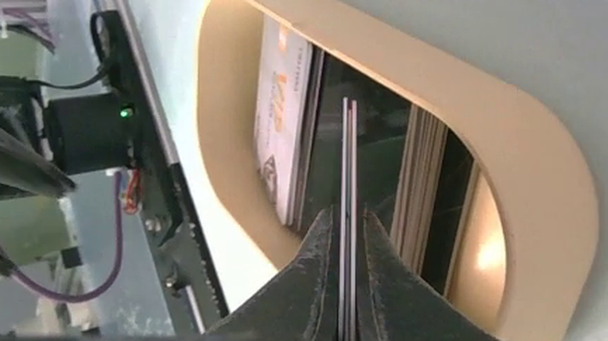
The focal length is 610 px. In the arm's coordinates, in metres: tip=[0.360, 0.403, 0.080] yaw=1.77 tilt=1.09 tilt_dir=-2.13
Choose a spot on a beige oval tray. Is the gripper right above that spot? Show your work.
Beige oval tray: pixel (530, 232)
Where the gripper would land: (523, 177)
Error right in the image ≈ 0.033 m
Error up in the image ≈ 0.001 m
Image right, in the arm's axes = (cos(yaw), sin(yaw)) = (cos(1.77), sin(1.77)) = (-0.198, 0.980)
Image up, in the arm's axes = (-sin(yaw), cos(yaw)) = (-0.980, -0.198)
Move = error right * image right + error up * image up = 0.033 * (-0.198, 0.980) + 0.001 * (-0.980, -0.198) = (-0.008, 0.032) m
Target = tip + move = (0.360, 0.403) + (-0.008, 0.032) = (0.352, 0.435) m
Length of the move = sqrt((-0.008)^2 + 0.032^2) = 0.033 m
Lined up (within 0.02 m)? 0.033 >= 0.02, so no
